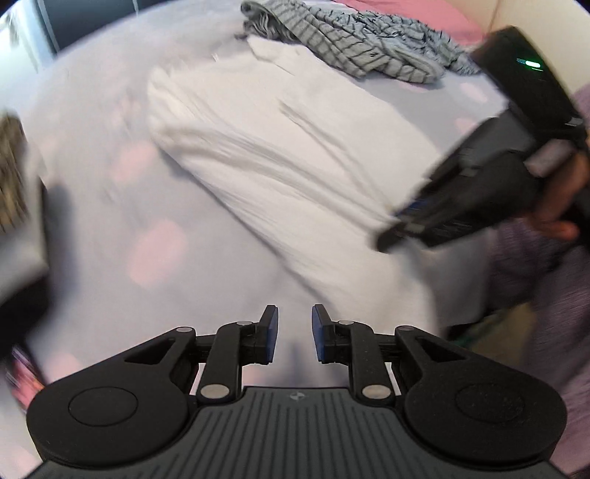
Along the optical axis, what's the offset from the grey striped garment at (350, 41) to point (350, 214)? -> About -139 mm.
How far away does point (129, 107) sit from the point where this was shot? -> About 380 mm.
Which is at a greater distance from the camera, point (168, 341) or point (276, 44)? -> Point (276, 44).
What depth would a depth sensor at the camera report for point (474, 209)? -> About 126 mm.
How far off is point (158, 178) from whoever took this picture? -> About 300 mm.
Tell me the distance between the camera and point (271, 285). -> About 246 mm.
